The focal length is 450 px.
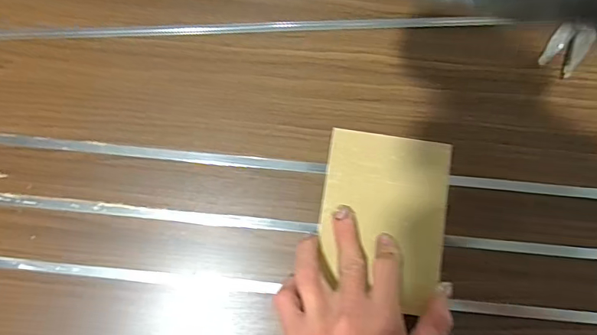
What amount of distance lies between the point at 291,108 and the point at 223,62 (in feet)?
0.238

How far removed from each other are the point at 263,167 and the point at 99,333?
257mm

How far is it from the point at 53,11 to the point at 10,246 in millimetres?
214

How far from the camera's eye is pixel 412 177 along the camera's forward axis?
36.7cm

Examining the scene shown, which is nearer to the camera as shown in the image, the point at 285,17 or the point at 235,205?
the point at 235,205

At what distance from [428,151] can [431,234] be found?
0.225ft

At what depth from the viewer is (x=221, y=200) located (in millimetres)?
375

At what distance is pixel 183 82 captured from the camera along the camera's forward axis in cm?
38.9

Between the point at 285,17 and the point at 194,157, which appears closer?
the point at 194,157

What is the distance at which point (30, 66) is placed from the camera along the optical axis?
0.387 metres

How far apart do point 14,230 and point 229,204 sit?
0.172 meters

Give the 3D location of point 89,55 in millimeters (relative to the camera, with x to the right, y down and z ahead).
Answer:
(-179, -96, 386)

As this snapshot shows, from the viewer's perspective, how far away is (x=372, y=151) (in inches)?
14.70

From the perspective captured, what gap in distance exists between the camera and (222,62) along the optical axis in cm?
39.4

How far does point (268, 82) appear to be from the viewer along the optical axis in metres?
0.391

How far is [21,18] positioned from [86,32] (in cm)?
6.8

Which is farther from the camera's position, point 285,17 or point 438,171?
point 285,17

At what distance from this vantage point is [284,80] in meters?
0.391

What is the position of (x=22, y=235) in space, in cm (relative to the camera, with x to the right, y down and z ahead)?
(-22.2, 5.5, 36.2)

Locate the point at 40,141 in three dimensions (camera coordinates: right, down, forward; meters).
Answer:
(-0.217, -0.022, 0.379)

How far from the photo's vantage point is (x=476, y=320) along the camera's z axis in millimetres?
384
